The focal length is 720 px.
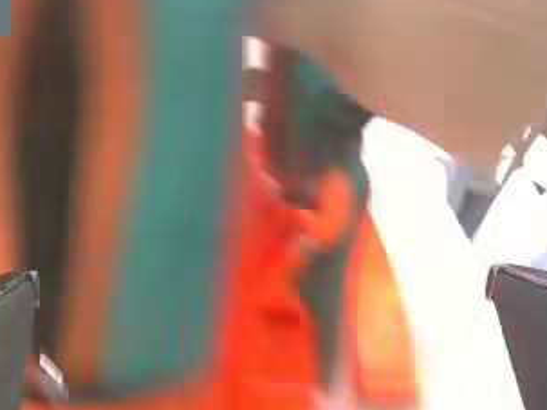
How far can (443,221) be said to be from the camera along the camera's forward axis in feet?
1.48

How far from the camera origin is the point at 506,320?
105mm

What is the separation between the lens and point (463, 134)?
0.12 m

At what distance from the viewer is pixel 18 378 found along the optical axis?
90 millimetres

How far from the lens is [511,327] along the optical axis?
0.10 metres

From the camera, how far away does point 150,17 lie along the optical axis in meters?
0.10

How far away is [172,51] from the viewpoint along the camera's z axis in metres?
0.10
